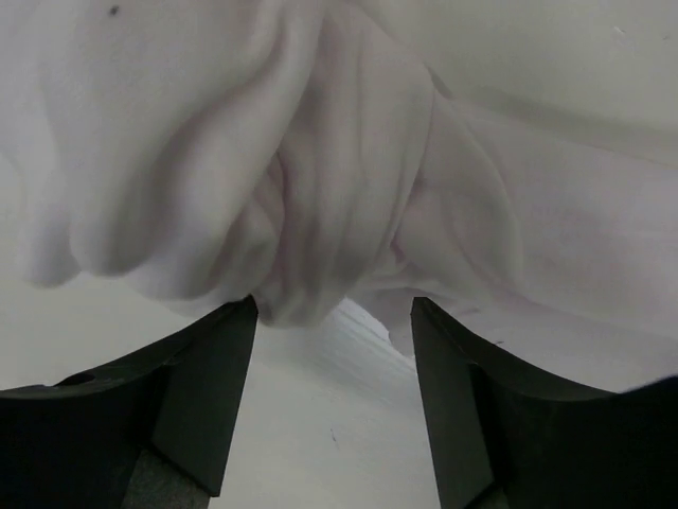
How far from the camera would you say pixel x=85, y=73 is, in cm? 7.6 centimeters
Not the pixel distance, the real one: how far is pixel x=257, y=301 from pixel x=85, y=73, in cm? 8.4 centimeters
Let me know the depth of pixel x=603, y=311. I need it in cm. 17.6 centimeters
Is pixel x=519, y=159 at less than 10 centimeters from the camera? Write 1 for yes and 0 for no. 0
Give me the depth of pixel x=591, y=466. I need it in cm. 4.4 centimeters
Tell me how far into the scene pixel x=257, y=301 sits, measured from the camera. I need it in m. 0.142 meters
